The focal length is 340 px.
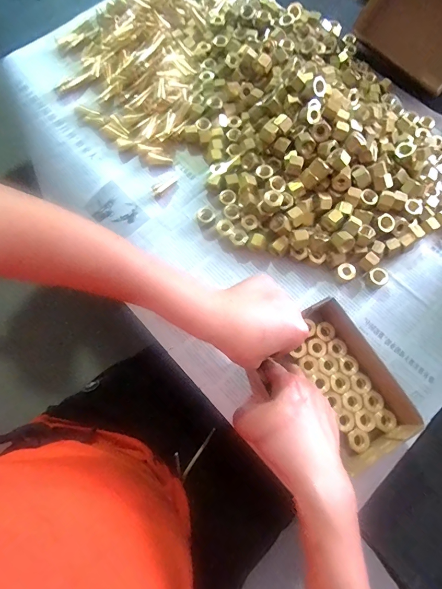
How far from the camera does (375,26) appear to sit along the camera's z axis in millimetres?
524

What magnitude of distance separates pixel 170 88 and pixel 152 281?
0.363m

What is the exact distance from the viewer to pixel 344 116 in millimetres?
435

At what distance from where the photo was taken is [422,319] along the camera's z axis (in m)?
0.413

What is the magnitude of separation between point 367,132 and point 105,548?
0.519 meters

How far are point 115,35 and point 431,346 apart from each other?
629 mm

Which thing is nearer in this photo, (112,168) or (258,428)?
(258,428)

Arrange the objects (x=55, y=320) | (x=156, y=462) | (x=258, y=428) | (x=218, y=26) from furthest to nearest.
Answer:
(x=55, y=320) → (x=218, y=26) → (x=156, y=462) → (x=258, y=428)

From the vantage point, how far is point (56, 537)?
9.20 inches

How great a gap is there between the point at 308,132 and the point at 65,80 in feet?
1.257

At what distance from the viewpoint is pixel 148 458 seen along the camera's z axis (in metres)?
0.469

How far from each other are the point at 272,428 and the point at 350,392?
5.29 inches

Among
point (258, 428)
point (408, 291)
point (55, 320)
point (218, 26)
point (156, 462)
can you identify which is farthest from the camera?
point (55, 320)

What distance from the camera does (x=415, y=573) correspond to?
342mm

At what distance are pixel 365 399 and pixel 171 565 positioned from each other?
9.98 inches

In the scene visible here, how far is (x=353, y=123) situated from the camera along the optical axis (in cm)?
42.5

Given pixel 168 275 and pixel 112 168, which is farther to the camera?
pixel 112 168

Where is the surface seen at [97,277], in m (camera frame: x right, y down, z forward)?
(-0.093, -0.013, 0.256)

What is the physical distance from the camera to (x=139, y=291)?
26.4 cm

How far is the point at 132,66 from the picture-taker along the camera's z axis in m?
0.509

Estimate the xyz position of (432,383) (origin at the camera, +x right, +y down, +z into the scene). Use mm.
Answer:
(244, 102, 394)

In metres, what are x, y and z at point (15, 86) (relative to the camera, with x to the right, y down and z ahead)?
(-0.333, -0.338, 0.554)

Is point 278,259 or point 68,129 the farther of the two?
point 68,129
